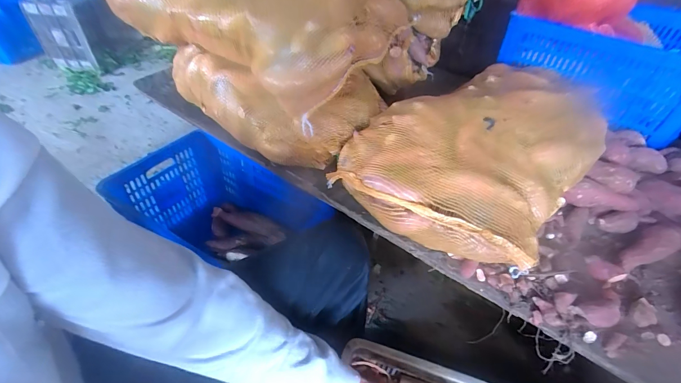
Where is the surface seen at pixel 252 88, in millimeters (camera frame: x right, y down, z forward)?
(-204, -237, 750)

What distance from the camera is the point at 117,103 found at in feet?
5.093

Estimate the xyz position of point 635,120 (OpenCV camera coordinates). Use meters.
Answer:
(0.824, -0.198, 0.908)

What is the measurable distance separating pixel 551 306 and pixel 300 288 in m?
0.466

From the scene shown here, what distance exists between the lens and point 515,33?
0.997 m

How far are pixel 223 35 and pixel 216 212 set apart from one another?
0.606 m

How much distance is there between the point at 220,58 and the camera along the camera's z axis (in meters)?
0.774

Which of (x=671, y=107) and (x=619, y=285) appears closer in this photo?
(x=619, y=285)

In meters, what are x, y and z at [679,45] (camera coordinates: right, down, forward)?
(0.835, -0.360, 0.800)

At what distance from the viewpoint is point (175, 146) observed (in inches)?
38.35

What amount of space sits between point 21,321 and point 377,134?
2.003ft

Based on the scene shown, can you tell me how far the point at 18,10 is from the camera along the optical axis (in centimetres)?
156.5

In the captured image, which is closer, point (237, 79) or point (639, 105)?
point (237, 79)

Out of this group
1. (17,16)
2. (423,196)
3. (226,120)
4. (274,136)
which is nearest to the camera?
(423,196)

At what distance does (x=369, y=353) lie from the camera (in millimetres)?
608

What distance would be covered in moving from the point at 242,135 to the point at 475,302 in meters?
0.805

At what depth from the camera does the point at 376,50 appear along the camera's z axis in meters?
0.711

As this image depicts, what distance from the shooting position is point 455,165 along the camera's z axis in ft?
2.073

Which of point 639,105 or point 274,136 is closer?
point 274,136

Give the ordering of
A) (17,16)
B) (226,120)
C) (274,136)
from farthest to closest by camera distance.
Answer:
(17,16), (226,120), (274,136)

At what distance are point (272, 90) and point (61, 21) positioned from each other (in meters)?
1.598

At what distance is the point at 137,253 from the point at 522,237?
1.831ft

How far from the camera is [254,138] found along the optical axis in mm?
749
